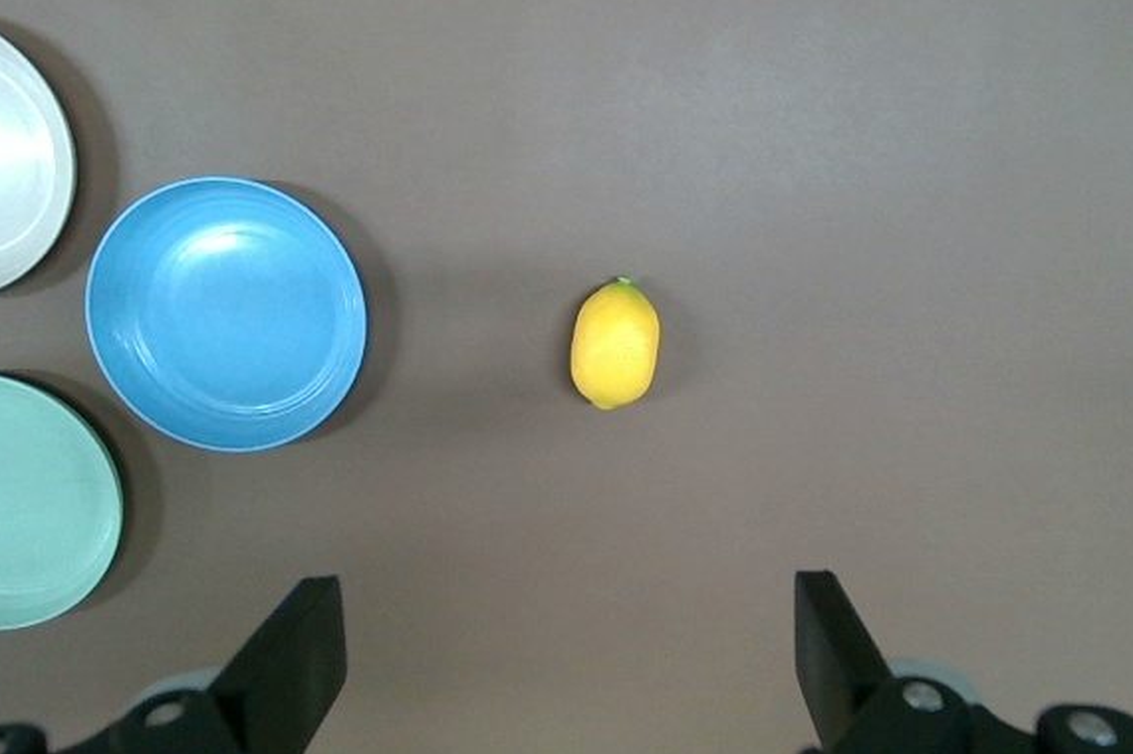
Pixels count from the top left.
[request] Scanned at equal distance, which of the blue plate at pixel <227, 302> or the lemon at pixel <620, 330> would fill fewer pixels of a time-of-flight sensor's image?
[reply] the lemon
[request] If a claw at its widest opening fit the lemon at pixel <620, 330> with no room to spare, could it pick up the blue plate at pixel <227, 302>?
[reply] no
